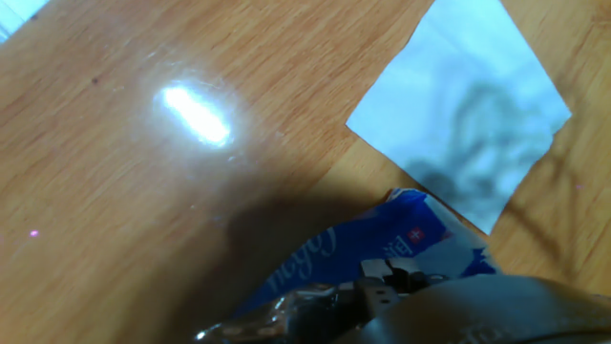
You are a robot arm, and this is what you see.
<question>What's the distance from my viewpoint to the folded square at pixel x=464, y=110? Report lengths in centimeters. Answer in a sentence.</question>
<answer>In this image, the depth of the folded square at pixel x=464, y=110 is roughly 26.9 centimeters.</answer>
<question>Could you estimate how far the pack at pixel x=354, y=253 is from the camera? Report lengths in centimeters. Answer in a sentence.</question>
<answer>The distance from the camera to the pack at pixel x=354, y=253 is 22.6 centimeters.</answer>
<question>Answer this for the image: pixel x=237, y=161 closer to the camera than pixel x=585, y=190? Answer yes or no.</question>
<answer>Yes</answer>
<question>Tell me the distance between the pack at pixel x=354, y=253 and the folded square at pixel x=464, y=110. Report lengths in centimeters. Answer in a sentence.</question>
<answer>The segment joining the pack at pixel x=354, y=253 and the folded square at pixel x=464, y=110 has a length of 11.7 centimeters.</answer>
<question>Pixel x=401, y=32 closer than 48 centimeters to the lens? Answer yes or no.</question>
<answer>Yes</answer>
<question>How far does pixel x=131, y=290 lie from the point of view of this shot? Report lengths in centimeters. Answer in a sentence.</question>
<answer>From where the picture was taken, pixel x=131, y=290 is about 23.0 centimeters away.</answer>
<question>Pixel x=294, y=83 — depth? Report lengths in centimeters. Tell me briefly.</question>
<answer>The z-distance from the camera to pixel x=294, y=83 is 24.6 centimeters.</answer>
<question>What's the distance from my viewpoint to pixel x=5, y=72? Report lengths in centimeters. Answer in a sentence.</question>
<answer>In this image, the depth of pixel x=5, y=72 is roughly 21.4 centimeters.</answer>
